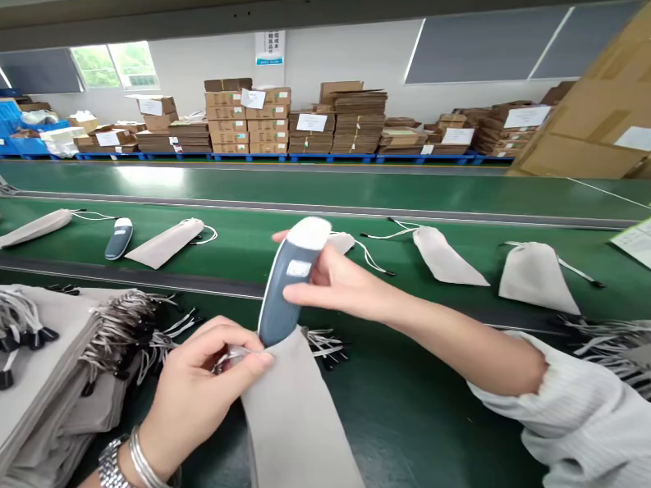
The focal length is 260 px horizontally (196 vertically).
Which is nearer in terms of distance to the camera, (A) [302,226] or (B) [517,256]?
(A) [302,226]

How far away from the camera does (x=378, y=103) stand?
289.6 centimetres

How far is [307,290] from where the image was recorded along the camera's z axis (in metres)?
0.229

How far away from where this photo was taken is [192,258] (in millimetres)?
484

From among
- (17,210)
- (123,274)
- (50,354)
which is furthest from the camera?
(17,210)

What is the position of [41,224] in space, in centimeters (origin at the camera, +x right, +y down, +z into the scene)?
(-65.5, -5.5, 44.9)

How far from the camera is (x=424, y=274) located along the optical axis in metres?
0.523

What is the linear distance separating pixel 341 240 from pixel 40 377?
1.513ft

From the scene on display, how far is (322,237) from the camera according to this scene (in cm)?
24.5

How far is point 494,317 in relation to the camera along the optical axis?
1.517 ft

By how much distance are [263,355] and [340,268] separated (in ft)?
0.381

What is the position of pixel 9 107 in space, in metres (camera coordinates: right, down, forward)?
(-4.691, -2.748, 2.574)

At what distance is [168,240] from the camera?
1.495 feet

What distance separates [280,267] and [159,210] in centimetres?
54.0

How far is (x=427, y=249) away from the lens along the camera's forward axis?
1.819ft

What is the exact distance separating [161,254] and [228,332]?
1.079ft

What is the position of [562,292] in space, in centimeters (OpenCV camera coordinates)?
(33.0, 9.0, 50.1)

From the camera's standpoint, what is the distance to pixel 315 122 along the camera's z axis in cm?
307.9

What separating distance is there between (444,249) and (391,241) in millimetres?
92

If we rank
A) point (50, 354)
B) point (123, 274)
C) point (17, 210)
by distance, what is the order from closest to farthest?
point (50, 354) → point (123, 274) → point (17, 210)

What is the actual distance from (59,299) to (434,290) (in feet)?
1.674
